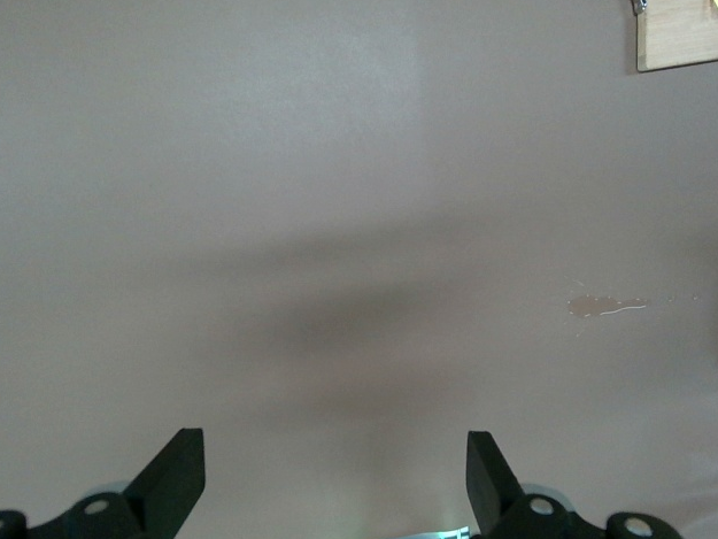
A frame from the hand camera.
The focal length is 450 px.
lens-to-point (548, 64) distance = 49.6 cm.
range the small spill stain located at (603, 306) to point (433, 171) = 29.2 cm.
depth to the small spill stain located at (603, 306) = 57.8 cm.
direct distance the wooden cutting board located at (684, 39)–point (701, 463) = 59.5 cm.
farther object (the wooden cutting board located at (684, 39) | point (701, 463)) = Point (701, 463).
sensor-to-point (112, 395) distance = 57.0 cm.
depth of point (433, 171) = 52.0 cm.
